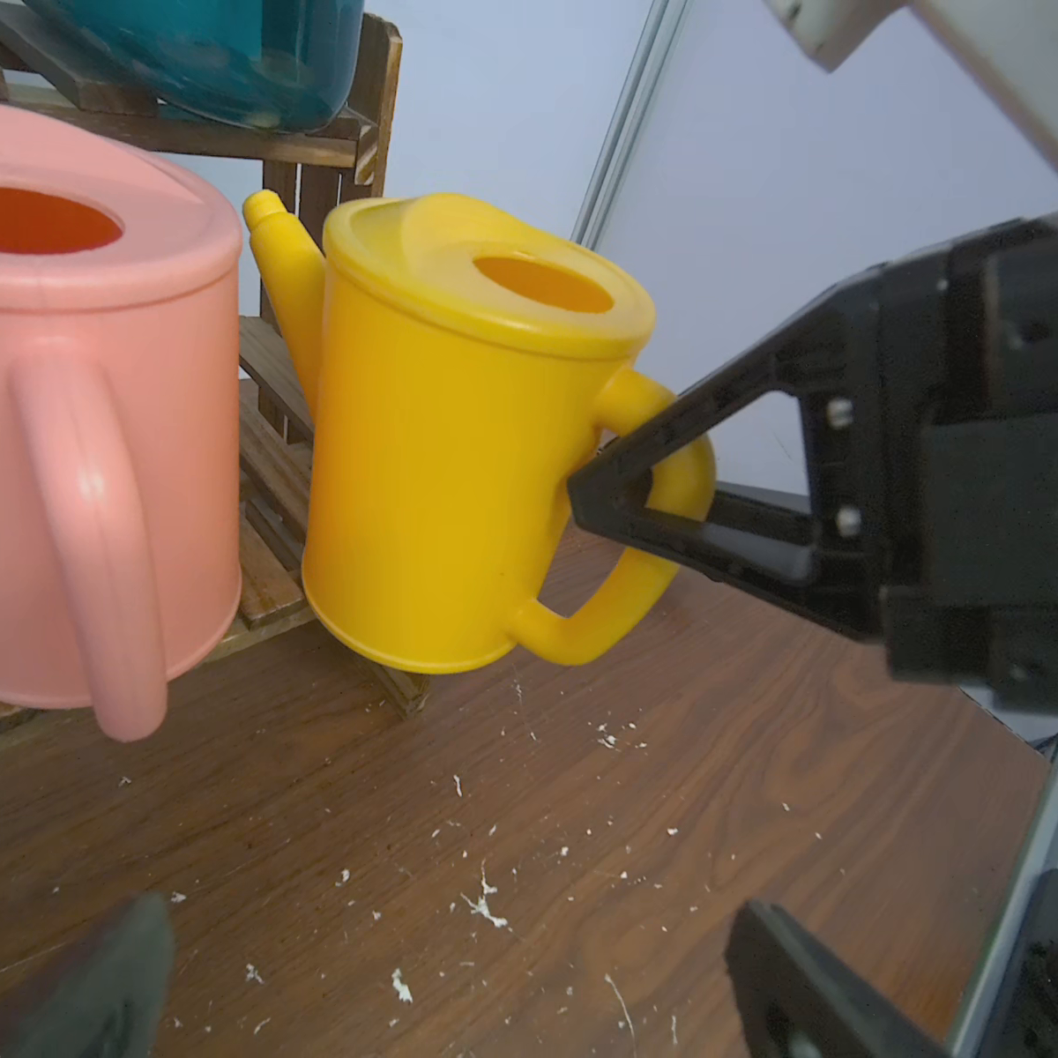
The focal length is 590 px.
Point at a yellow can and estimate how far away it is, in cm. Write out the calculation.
Location: (420, 440)
Edges: (314, 445), (665, 388)
Apparent span = sqrt((665 - 314)^2 + (445 - 388)^2) = 356 px
Real span ≈ 10.6 cm
Depth = focal length * real span / apparent span = 590 * 10.6 / 356 = 17.6 cm
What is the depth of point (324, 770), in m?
0.364
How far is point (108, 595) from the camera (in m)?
0.117
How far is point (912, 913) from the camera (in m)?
0.391
